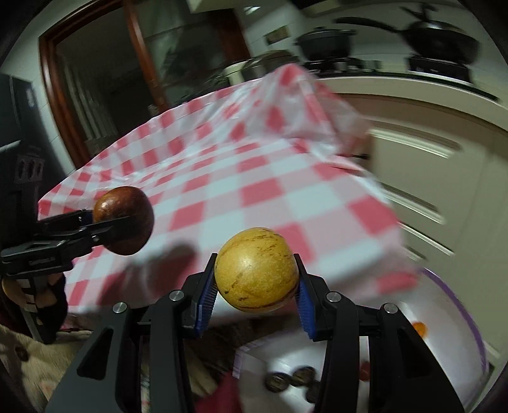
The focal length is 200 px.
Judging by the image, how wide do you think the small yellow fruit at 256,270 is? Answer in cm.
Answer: around 4.1 cm
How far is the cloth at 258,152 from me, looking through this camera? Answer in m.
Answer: around 0.404 m
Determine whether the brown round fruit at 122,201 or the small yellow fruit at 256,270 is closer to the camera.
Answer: the small yellow fruit
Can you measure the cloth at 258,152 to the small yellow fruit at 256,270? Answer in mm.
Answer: around 353 mm
